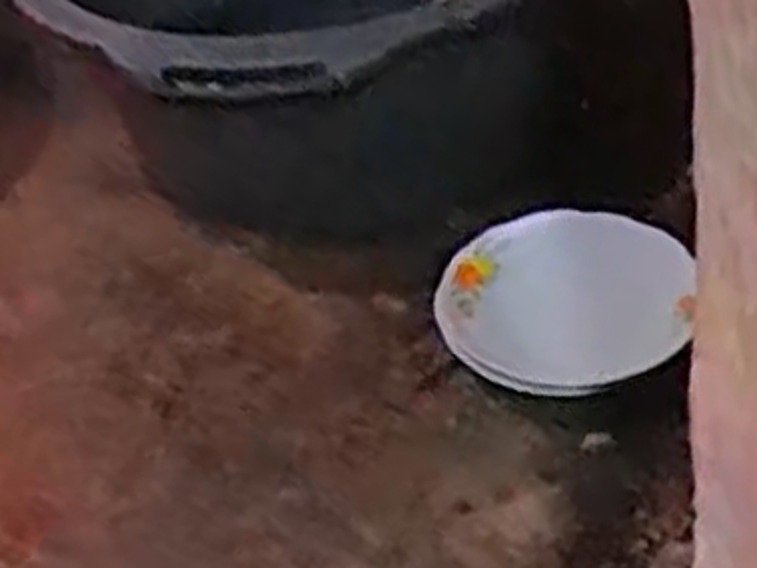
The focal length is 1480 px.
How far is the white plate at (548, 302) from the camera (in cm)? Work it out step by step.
Edges: (434, 291), (695, 289)
Real size ≈ 21.5 cm
Size in pixels = sqrt((695 - 434)^2 + (291 - 289)^2) = 261 px
Depth = focal length * real size / size in pixels = 1480 * 21.5 / 261 = 121.9 cm
